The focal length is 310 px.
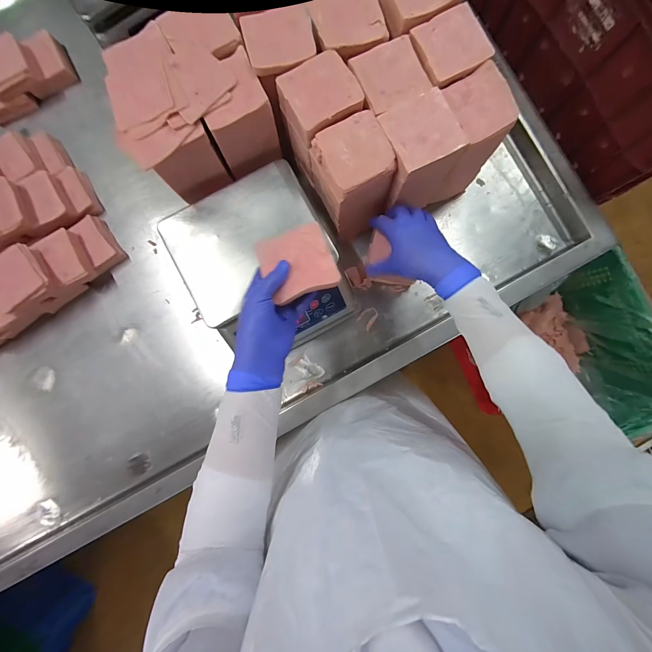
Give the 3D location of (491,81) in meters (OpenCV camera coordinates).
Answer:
(0.222, -0.327, 0.414)

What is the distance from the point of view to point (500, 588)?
0.591 feet

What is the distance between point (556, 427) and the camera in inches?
11.58

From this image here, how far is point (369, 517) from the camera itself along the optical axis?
23.4 centimetres

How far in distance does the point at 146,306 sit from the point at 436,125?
555 millimetres

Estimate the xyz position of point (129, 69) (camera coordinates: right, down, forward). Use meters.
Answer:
(-0.261, -0.341, 0.410)

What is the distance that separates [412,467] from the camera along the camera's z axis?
0.293 m

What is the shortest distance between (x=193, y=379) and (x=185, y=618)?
393 millimetres

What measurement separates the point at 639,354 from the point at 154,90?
126.1cm

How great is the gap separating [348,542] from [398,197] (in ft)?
1.423

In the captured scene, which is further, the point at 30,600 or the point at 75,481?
the point at 30,600

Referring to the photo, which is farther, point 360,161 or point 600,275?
point 600,275

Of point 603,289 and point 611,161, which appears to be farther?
point 603,289

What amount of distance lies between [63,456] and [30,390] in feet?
0.454

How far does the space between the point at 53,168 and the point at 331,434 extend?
711 mm

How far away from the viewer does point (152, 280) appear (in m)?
0.588

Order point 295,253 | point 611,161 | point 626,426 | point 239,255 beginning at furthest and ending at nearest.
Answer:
point 626,426 > point 611,161 > point 239,255 > point 295,253

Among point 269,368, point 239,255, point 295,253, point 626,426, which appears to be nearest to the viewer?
point 269,368

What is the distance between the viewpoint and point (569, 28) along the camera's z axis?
500 mm

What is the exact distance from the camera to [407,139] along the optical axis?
399 millimetres

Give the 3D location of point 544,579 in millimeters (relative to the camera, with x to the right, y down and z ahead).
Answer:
(129, 150, 183)

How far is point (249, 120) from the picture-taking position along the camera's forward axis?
1.395 ft

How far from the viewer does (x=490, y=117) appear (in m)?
0.406
